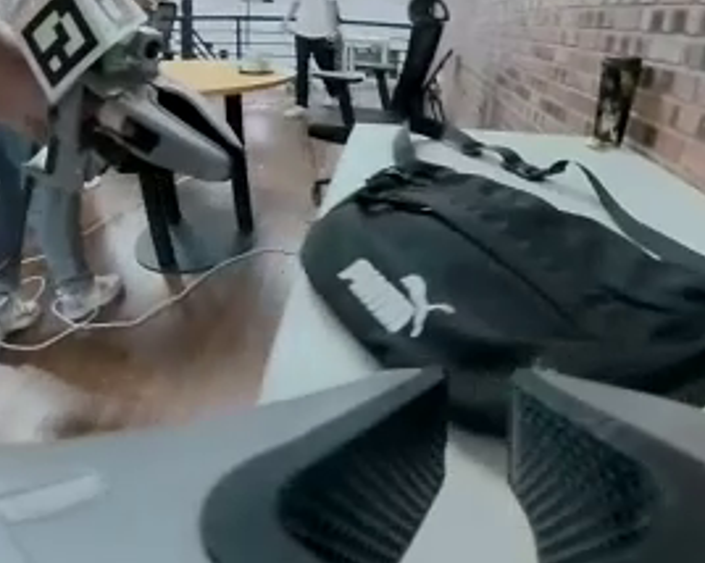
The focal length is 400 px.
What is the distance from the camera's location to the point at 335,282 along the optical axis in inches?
12.46

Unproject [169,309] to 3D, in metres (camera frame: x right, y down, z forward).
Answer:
(-0.678, 0.118, 1.540)

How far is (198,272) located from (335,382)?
62.59 inches

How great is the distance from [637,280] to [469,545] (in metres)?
0.209

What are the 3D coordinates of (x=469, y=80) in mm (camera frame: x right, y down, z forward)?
(775, -1408, 2465)

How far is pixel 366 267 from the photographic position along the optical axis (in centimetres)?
31.5

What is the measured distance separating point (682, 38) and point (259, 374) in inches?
55.47

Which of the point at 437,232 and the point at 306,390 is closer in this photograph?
the point at 306,390

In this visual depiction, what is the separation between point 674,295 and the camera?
0.220 metres

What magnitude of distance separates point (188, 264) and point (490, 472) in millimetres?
1738

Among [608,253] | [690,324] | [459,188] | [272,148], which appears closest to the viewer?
[690,324]

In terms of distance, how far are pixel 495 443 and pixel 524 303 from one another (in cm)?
9.4

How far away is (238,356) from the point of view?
136.5 centimetres

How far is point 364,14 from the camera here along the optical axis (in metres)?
4.212

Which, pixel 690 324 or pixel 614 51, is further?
pixel 614 51

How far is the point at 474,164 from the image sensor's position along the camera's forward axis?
0.589 meters

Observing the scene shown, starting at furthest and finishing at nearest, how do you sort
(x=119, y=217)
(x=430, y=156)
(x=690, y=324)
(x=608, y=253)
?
1. (x=119, y=217)
2. (x=430, y=156)
3. (x=608, y=253)
4. (x=690, y=324)

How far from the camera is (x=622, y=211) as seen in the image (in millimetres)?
409

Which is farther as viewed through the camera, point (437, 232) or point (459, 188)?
point (459, 188)

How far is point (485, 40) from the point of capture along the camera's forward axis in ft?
6.572

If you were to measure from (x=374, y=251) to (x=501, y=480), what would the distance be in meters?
0.188

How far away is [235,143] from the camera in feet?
1.086

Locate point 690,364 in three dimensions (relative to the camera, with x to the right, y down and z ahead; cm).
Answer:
(20.6, 6.6, 19.8)
